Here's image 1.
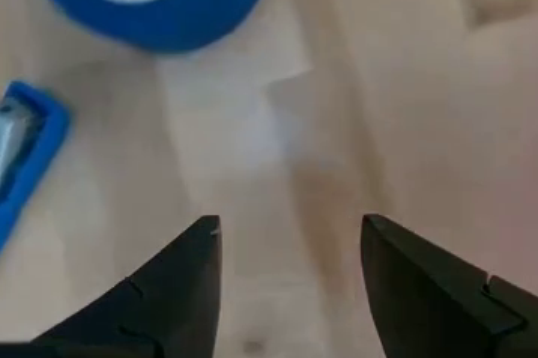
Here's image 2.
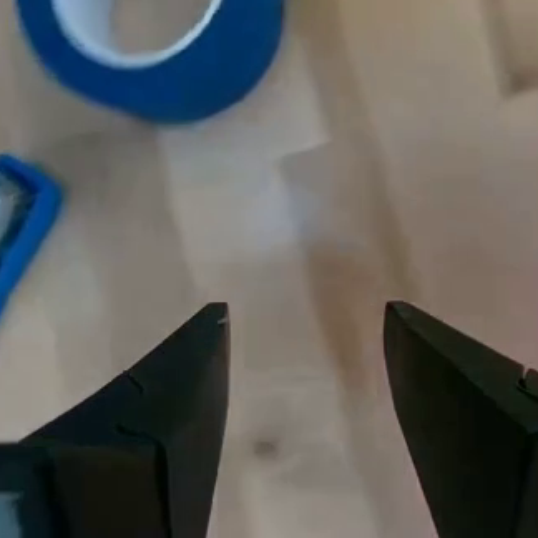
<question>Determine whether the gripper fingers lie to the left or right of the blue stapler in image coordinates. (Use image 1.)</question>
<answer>right</answer>
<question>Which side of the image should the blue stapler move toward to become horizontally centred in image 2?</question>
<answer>right</answer>
